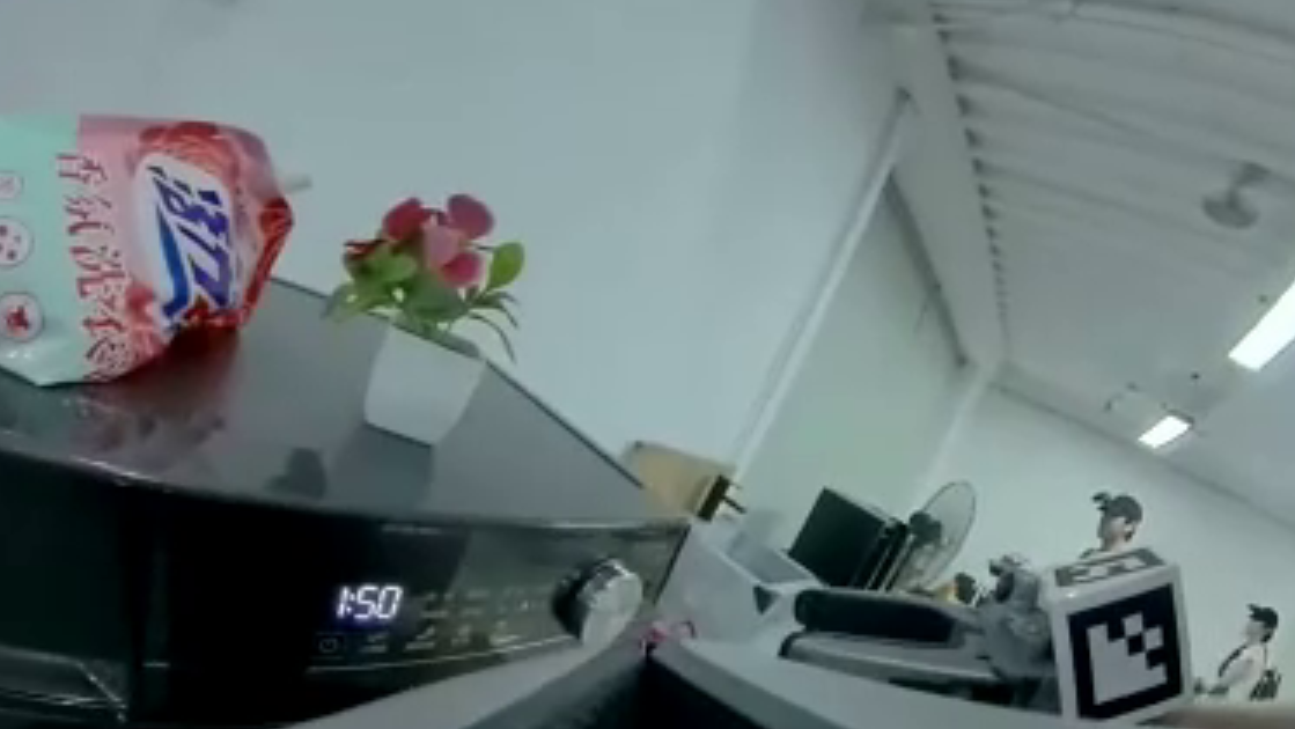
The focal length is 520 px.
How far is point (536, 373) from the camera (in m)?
1.272
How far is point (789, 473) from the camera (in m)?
2.826
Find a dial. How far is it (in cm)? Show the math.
Pixel: (609, 598)
Edges: (566, 632), (628, 571)
Size in pixels = √((628 - 566)² + (632 - 571)²) = 87 px
Physical size ≈ 6.2 cm
Depth = focal length × physical size / size in pixels = 520 × 6.2 / 87 = 37.1 cm
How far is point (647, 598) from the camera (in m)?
0.435
